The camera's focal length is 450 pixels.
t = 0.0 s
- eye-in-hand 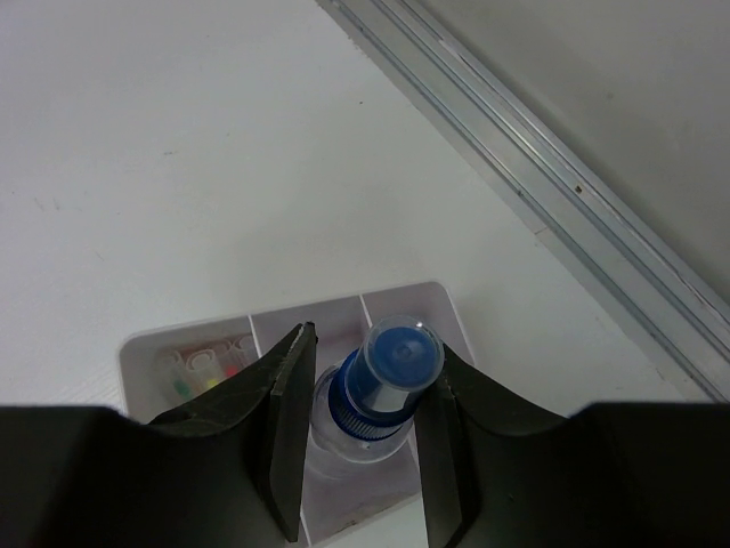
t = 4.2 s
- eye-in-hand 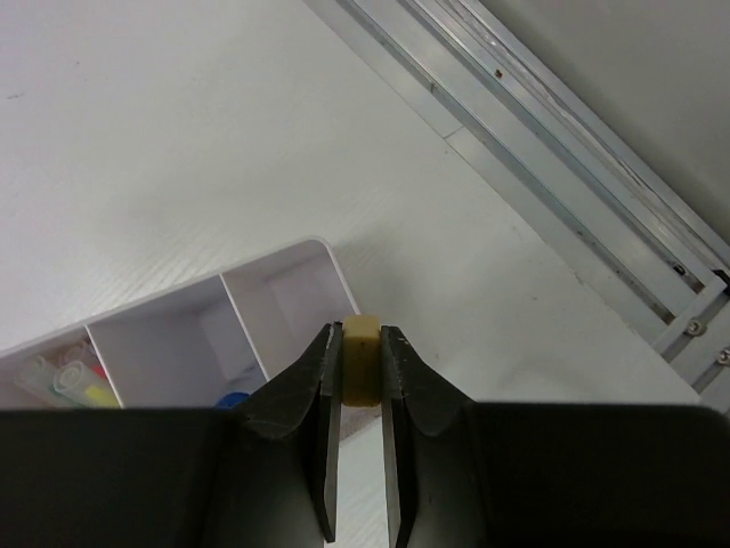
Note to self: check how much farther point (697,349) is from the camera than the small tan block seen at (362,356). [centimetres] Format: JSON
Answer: {"result_cm": 17.6}
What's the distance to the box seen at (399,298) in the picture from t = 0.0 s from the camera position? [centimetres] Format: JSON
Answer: {"result_cm": 24.1}
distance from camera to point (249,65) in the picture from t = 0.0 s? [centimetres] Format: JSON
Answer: {"result_cm": 36.7}
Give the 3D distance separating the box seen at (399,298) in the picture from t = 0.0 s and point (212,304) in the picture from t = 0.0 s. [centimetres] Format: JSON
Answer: {"result_cm": 13.7}
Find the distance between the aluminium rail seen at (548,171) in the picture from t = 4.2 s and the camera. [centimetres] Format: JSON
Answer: {"result_cm": 31.0}
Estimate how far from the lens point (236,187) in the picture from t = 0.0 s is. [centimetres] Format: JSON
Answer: {"result_cm": 33.2}
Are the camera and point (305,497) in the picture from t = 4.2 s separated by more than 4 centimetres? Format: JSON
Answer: {"result": true}
